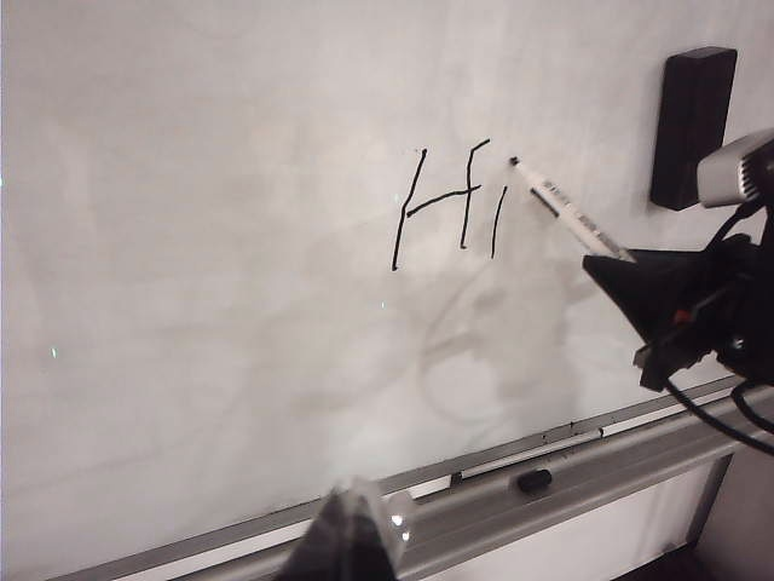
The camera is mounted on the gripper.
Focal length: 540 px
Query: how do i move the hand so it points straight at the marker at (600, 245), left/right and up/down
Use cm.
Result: It needs 15 cm to the right and 4 cm up.
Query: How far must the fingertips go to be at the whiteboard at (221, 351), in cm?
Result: It measures 18 cm.
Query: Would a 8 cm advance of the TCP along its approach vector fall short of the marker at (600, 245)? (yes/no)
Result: yes
